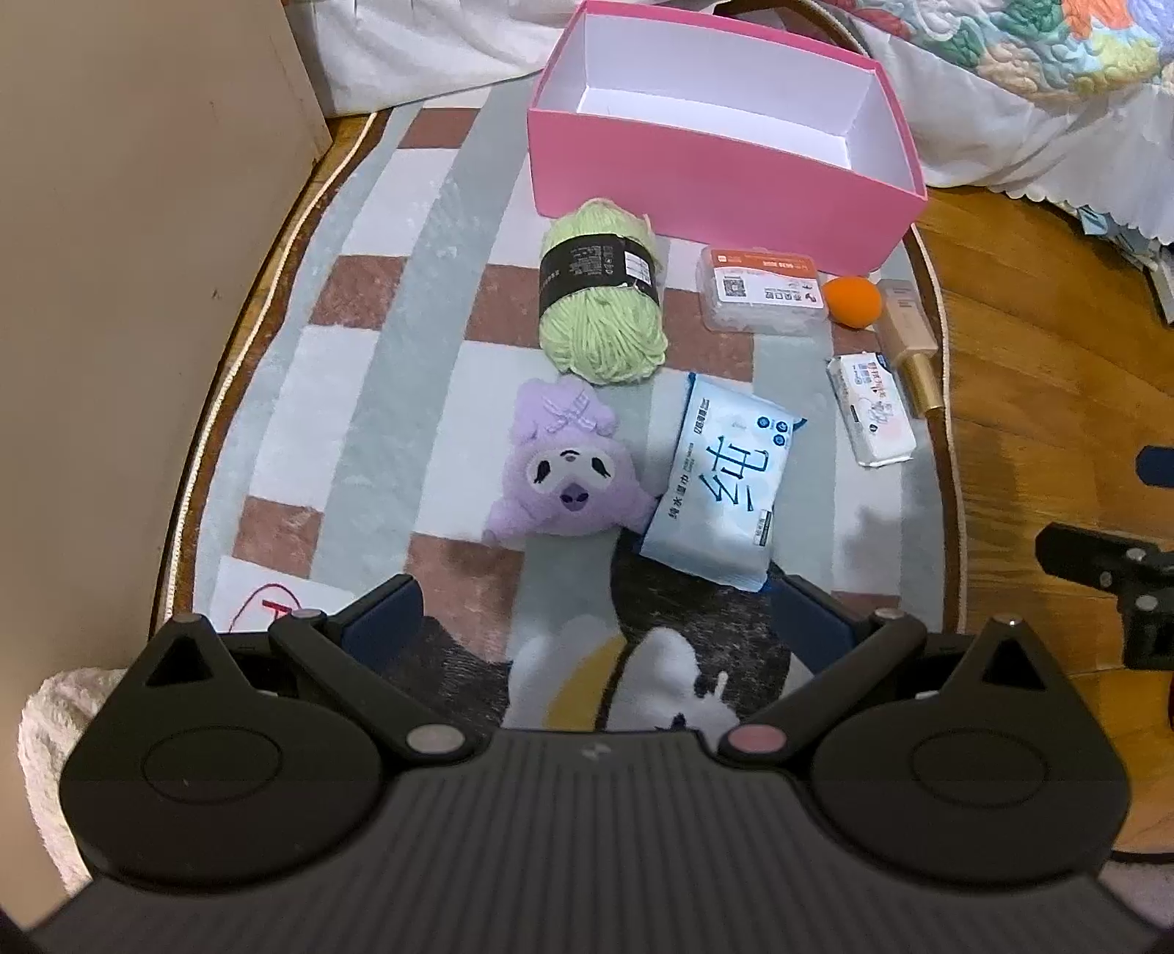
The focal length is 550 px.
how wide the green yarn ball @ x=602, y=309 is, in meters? 0.075 m.
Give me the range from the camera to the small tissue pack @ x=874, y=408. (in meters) 0.337 m.
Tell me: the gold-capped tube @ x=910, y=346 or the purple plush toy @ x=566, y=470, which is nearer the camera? The purple plush toy.
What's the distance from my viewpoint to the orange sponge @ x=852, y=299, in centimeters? 35.7 cm.
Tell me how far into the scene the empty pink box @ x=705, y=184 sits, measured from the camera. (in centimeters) 34.1 cm.
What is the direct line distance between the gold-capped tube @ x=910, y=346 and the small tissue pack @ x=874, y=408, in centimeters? 6.3 cm.
